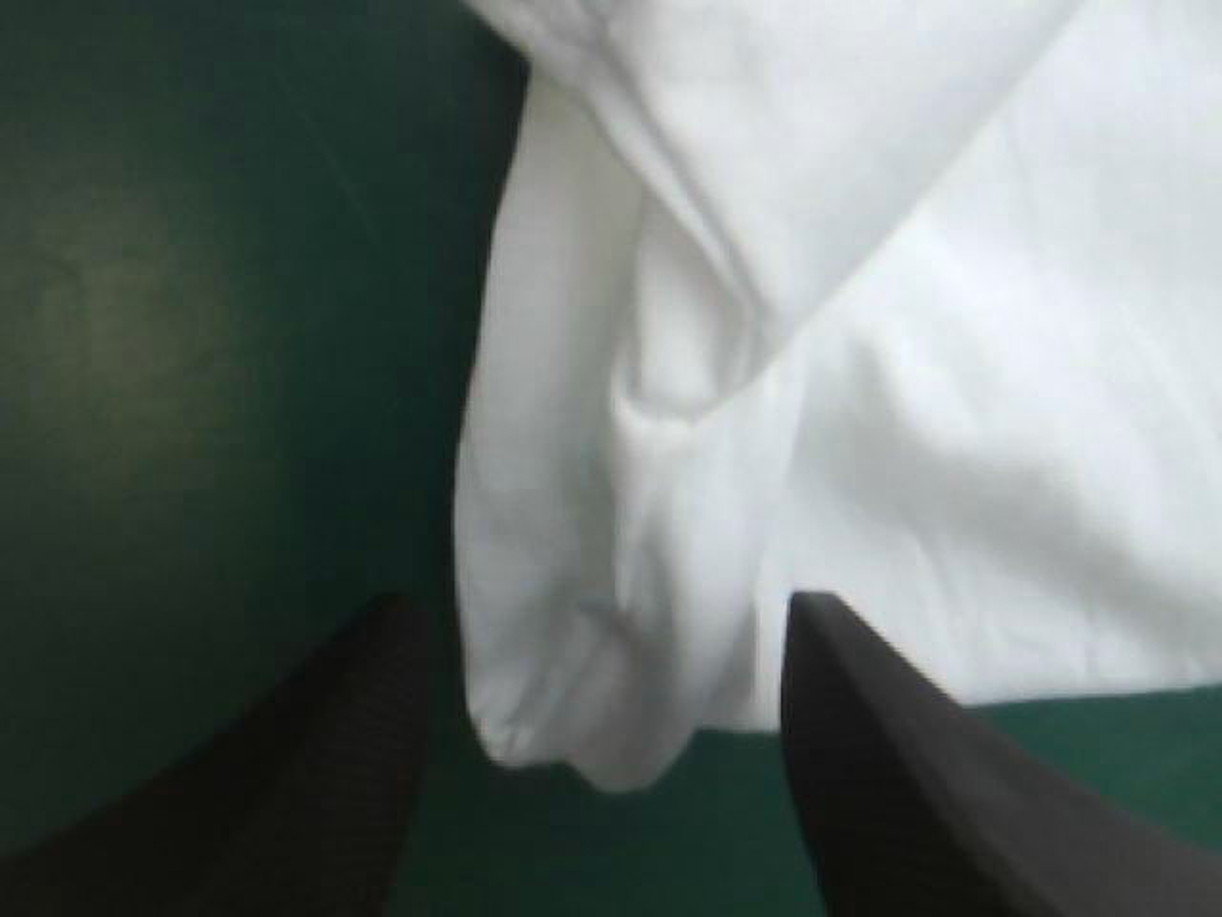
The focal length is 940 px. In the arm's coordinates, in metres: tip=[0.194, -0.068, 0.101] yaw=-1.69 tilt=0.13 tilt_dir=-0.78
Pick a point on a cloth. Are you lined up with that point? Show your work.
Cloth: pixel (854, 314)
Where the gripper would land: (604, 602)
Gap right in the picture ≈ 0.035 m
Gap up in the picture ≈ 0.041 m
Picture right, in the arm's axes = (cos(yaw), sin(yaw)) = (cos(-1.69), sin(-1.69)) = (-0.119, -0.993)
Picture up, in the arm's axes = (-sin(yaw), cos(yaw)) = (0.993, -0.119)
Move = gap right * picture right + gap up * picture up = 0.035 * (-0.119, -0.993) + 0.041 * (0.993, -0.119) = (0.037, -0.040) m
Goal = tip + move = (0.194, -0.068) + (0.037, -0.040) = (0.231, -0.108) m
Distance to move = sqrt(0.037^2 + (-0.040)^2) = 0.054 m
Lined up (within 0.02 m)? 0.054 >= 0.02, so no
